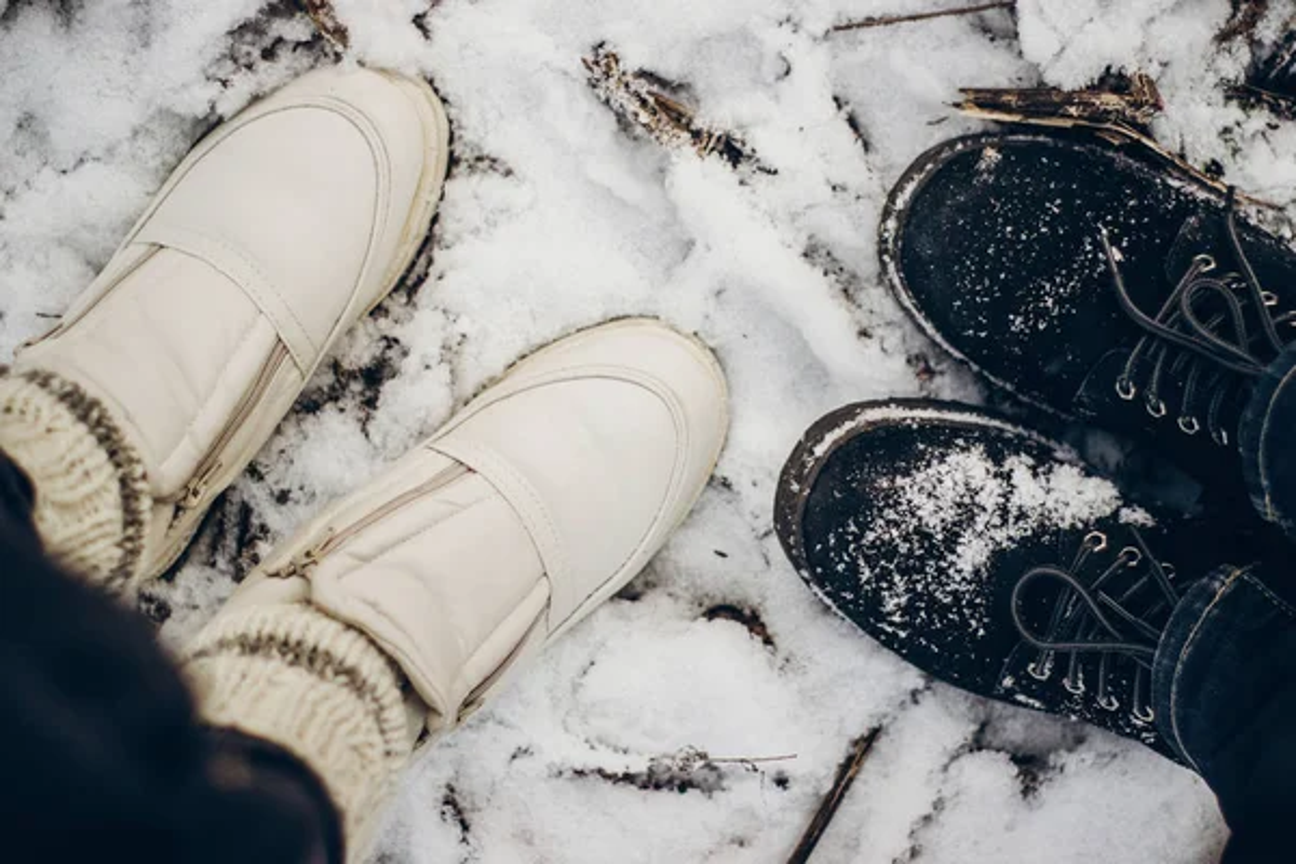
camera range to the white boot located at 471,545: 52.5 cm
depth of the knitted sock cuff located at 309,700: 43.2 cm
the white boot located at 471,545 measured length: 27.1 cm
the white boot located at 471,545 width (real): 10.6 cm
estimated 3D distance, the knitted sock cuff located at 309,700 to the white boot located at 471,545: 11.3 cm
